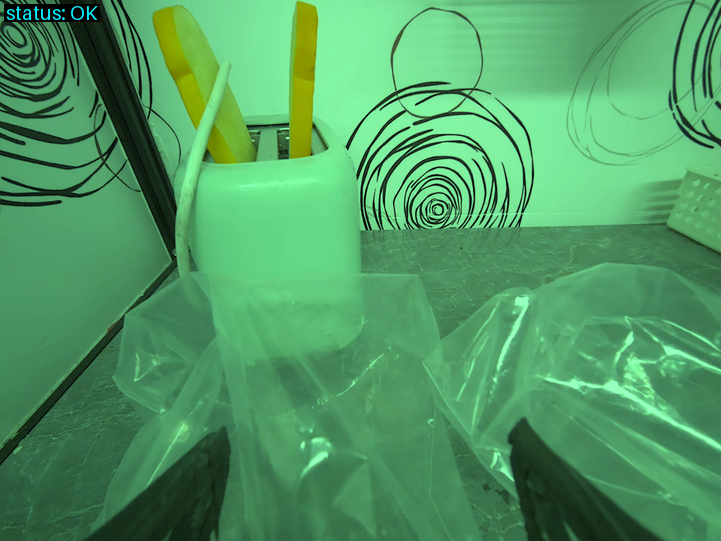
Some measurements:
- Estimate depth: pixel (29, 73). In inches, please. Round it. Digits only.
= 12
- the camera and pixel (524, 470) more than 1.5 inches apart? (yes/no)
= yes
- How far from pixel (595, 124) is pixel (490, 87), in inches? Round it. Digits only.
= 7
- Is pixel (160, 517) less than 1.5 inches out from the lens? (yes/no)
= no
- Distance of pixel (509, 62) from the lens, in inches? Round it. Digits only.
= 16
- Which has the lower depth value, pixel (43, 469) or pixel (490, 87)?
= pixel (43, 469)
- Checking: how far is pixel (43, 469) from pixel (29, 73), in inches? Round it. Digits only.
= 14
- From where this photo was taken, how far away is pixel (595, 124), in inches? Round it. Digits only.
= 17
